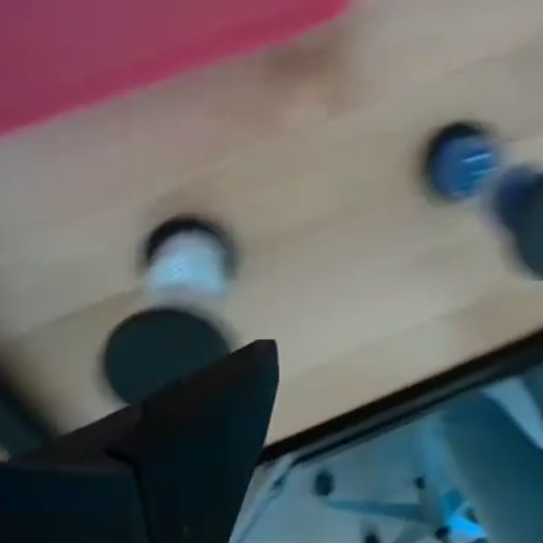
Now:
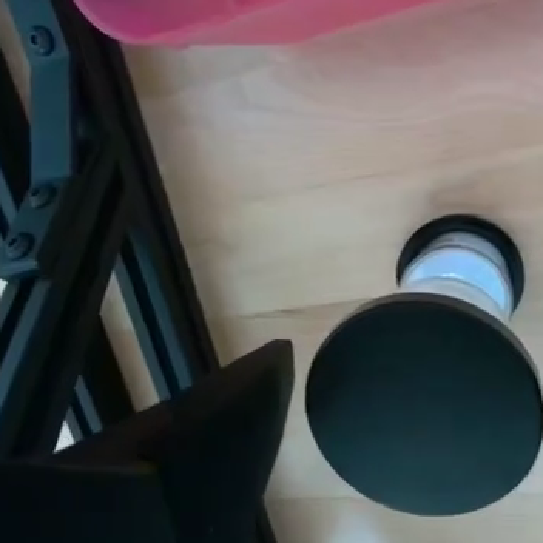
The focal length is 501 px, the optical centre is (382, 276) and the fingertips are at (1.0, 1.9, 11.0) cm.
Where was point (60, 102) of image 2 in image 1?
out of view
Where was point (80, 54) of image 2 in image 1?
out of view
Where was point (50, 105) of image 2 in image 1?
out of view
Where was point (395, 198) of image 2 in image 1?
[126, 216]
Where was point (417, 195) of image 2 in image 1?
[142, 210]
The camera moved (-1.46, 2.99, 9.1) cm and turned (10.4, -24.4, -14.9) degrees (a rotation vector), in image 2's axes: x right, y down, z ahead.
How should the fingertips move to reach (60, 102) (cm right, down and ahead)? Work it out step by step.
Match in image 1: out of view, so can't triangulate
Depth ~ 17.1 cm
Right of the camera = (x - centre x) * depth / focal length = (60 - 382) * 17.1 / 501 = -11.0 cm
Down from the camera = (y - centre y) * depth / focal length = (102 - 276) * 17.1 / 501 = -5.9 cm
From the fingertips = (right, down, depth) - fingertips = (-11.0, -5.9, 17.1) - (1.0, 1.9, 11.0) = (-12.0, -7.8, 6.1) cm
Between the fingers? no
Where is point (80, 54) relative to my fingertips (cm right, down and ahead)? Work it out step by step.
Match in image 1: out of view, so can't triangulate
Depth ~ 17.6 cm
Right of the camera = (x - centre x) * depth / focal length = (80 - 382) * 17.6 / 501 = -10.6 cm
Down from the camera = (y - centre y) * depth / focal length = (54 - 276) * 17.6 / 501 = -7.8 cm
From the fingertips = (right, down, depth) - fingertips = (-10.6, -7.8, 17.6) - (1.0, 1.9, 11.0) = (-11.6, -9.7, 6.6) cm
Between the fingers? no
